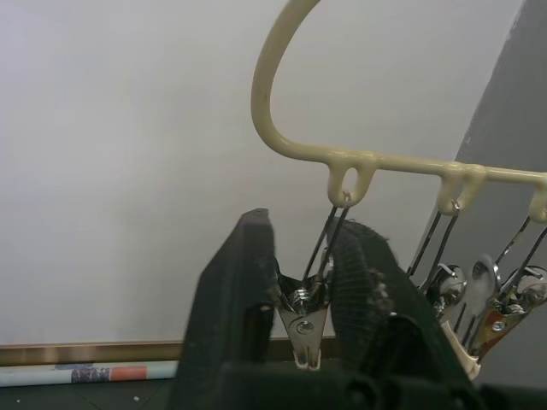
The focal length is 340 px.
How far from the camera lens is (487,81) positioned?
2.612ft

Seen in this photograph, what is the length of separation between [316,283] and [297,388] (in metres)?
0.042

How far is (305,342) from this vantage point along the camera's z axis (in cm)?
9.5

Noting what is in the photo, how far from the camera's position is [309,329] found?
0.302 ft

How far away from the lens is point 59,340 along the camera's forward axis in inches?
33.48

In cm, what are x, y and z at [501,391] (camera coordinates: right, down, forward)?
(3.7, 3.0, 5.4)

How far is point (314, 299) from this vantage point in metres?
0.092

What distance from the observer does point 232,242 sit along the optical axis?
0.273 feet

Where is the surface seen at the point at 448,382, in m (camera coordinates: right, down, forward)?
(0.032, 0.032, 0.060)

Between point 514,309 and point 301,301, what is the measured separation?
0.156m

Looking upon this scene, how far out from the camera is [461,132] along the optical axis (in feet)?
2.743

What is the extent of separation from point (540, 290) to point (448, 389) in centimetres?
17.6

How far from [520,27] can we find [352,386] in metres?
0.921

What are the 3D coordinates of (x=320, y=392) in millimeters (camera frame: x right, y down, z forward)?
(7, 28, 50)

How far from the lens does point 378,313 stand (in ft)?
0.216

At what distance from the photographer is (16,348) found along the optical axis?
839 millimetres

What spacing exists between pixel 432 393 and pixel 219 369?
0.110 ft

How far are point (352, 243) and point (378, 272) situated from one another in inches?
0.49
